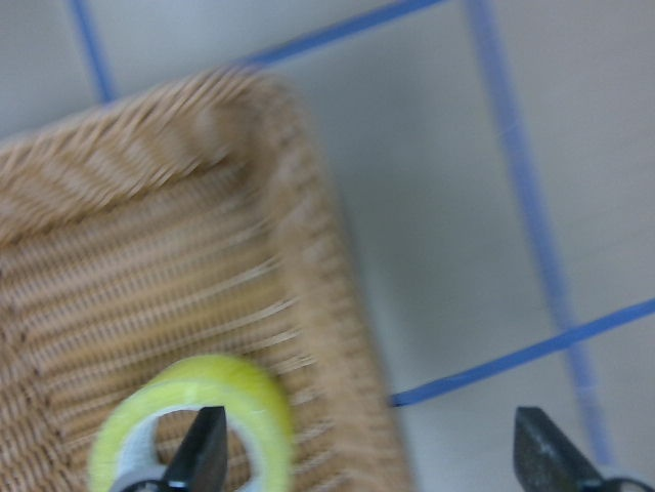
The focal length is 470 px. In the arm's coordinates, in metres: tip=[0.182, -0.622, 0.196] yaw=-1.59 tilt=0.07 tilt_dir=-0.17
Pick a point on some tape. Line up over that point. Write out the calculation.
Tape: at (201, 381)
Where the gripper would land: (350, 342)
Gap right in the image ≈ -0.087 m
Gap up in the image ≈ -0.024 m
Image right, in the arm's axes = (cos(yaw), sin(yaw)) = (cos(-1.59), sin(-1.59)) = (-0.019, -1.000)
Image up, in the arm's axes = (-sin(yaw), cos(yaw)) = (1.000, -0.019)
Move = gap right · image right + gap up · image up = -0.087 · (-0.019, -1.000) + (-0.024) · (1.000, -0.019) = (-0.022, 0.087) m
Goal = tip + move = (0.182, -0.622) + (-0.022, 0.087) = (0.160, -0.535) m
Distance to move = √((-0.022)² + 0.087²) = 0.090 m
Lined up before moving (within 0.02 m)? 0.090 ≥ 0.02, so no
